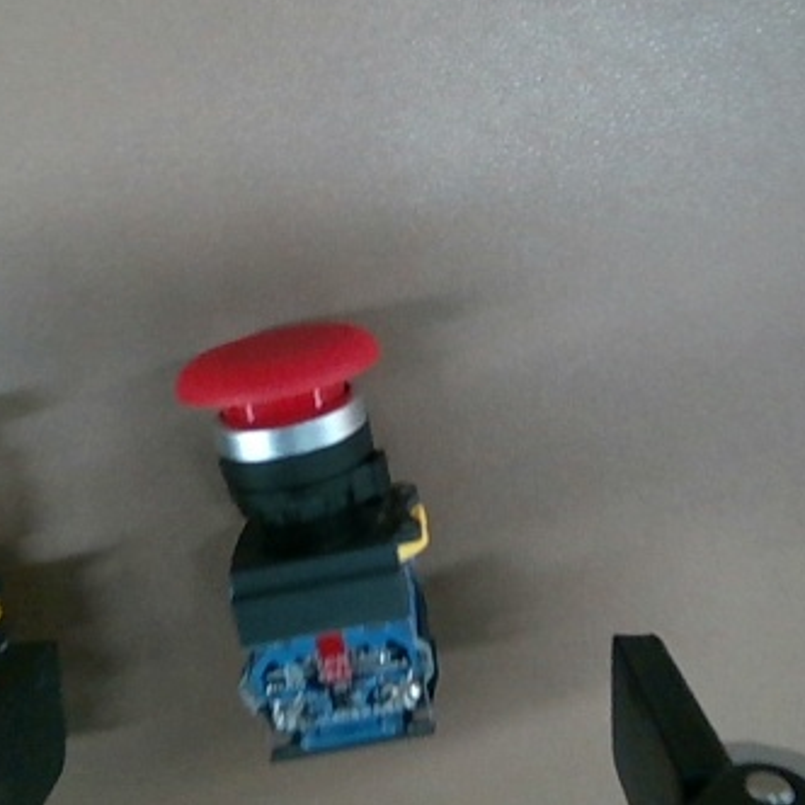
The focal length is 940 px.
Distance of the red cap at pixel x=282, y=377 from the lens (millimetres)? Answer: About 173 mm
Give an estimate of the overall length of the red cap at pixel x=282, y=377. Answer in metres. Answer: About 0.039 m
